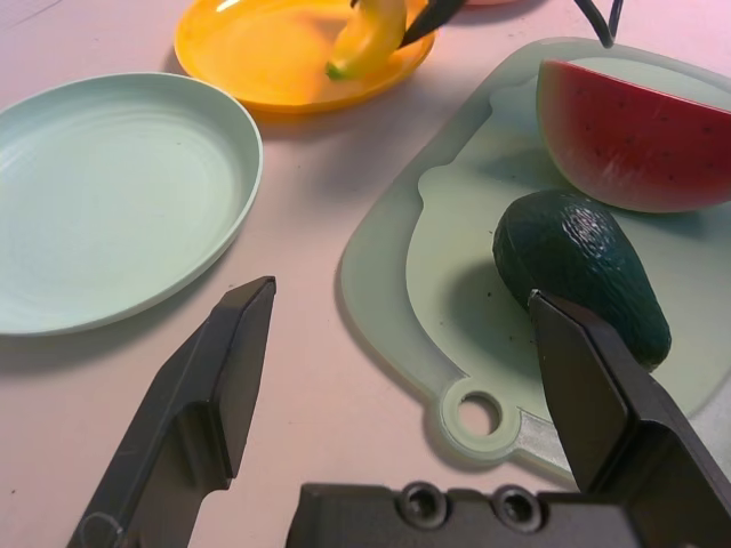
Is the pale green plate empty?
Yes, the part of the plate in view is empty.
What is the depth value of the point at (656,258) (millimetres)? Answer in JSON.
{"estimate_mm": 224}
Which has the larger distance to the camera, the banana at (367,35) or the point at (530,271)? Answer in JSON.
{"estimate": "banana at (367,35)"}
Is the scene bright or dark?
The scene is brightly lit, with soft shadows on the table.
Is it more than 600 millimeters from the camera to the point at (50,226)? Answer in JSON.
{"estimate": false}
What's the camera depth reading for the point at (443,484) (millimetres)? Answer in JSON.
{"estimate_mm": 173}
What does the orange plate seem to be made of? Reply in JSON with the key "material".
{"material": "plastic"}
